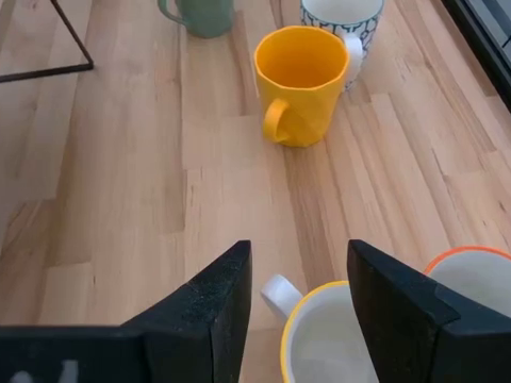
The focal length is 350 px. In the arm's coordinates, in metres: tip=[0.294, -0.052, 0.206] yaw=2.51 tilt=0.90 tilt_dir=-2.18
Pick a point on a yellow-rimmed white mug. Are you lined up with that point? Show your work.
Yellow-rimmed white mug: pixel (332, 335)
Going straight down, the gripper lands at: (299, 320)
Error right in the image ≈ 0.024 m
Error up in the image ≈ -0.001 m
Image right, in the arm's axes = (cos(yaw), sin(yaw)) = (cos(2.51), sin(2.51)) = (-0.807, 0.590)
Image up, in the arm's axes = (-sin(yaw), cos(yaw)) = (-0.590, -0.807)
Move = error right * image right + error up * image up = 0.024 * (-0.807, 0.590) + (-0.001) * (-0.590, -0.807) = (-0.019, 0.015) m
New position = tip + move = (0.294, -0.052) + (-0.019, 0.015) = (0.275, -0.037) m
Distance to move = sqrt((-0.019)^2 + 0.015^2) = 0.024 m
Lined up (within 0.02 m)? 0.024 >= 0.02, so no
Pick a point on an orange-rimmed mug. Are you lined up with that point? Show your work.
Orange-rimmed mug: pixel (487, 293)
Going straight down, the gripper lands at: (299, 320)
Error right in the image ≈ 0.127 m
Error up in the image ≈ 0.021 m
Image right, in the arm's axes = (cos(yaw), sin(yaw)) = (cos(2.51), sin(2.51)) = (-0.807, 0.590)
Image up, in the arm's axes = (-sin(yaw), cos(yaw)) = (-0.590, -0.807)
Move = error right * image right + error up * image up = 0.127 * (-0.807, 0.590) + 0.021 * (-0.590, -0.807) = (-0.115, 0.058) m
New position = tip + move = (0.294, -0.052) + (-0.115, 0.058) = (0.179, 0.006) m
Distance to move = sqrt((-0.115)^2 + 0.058^2) = 0.129 m
Lined up (within 0.02 m)? 0.129 >= 0.02, so no
